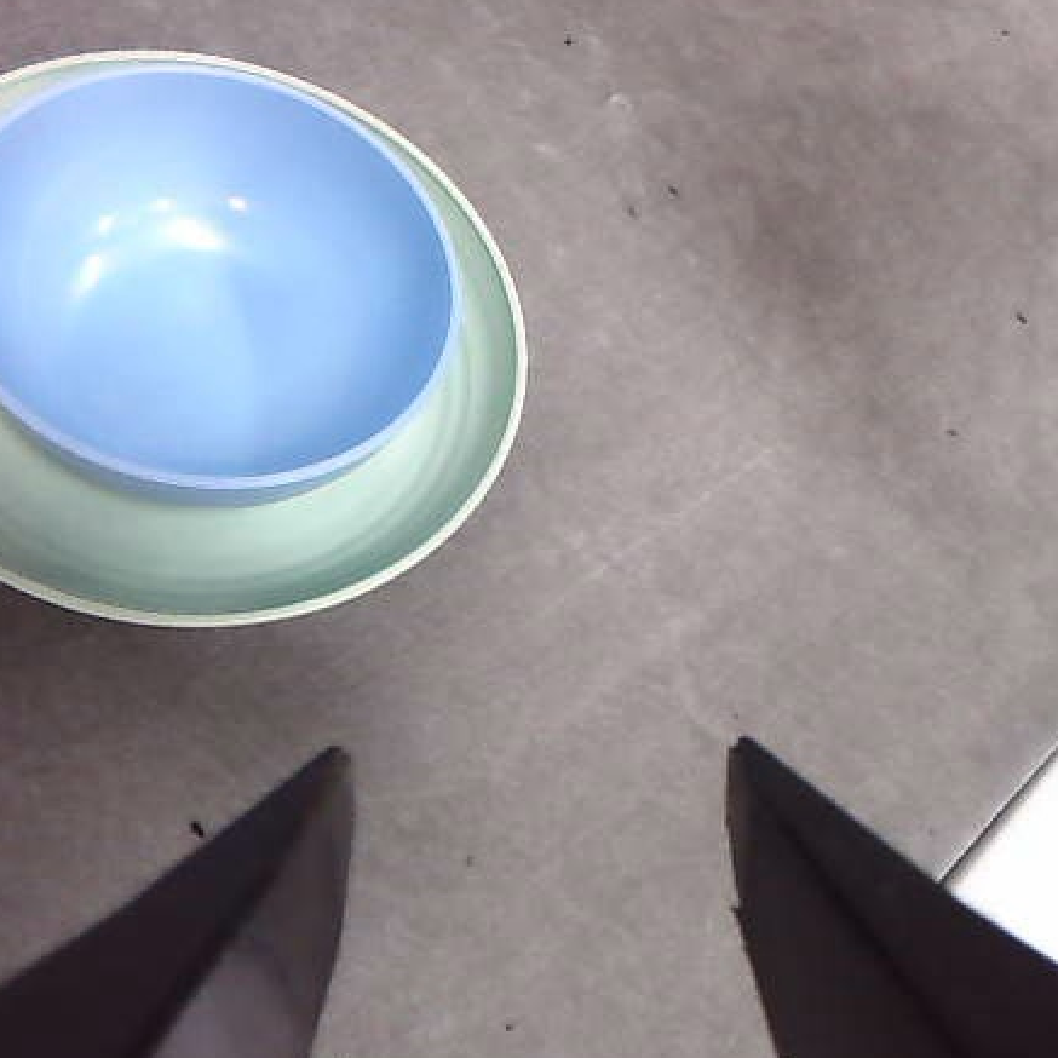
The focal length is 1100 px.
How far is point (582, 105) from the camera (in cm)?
44.7
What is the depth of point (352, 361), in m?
0.347
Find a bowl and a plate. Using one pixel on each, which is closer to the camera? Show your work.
Bowl: at (194, 272), depth ≈ 35.4 cm
Plate: at (139, 545), depth ≈ 30.9 cm
Comparison: 30.9 < 35.4
Closer: plate
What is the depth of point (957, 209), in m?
0.496
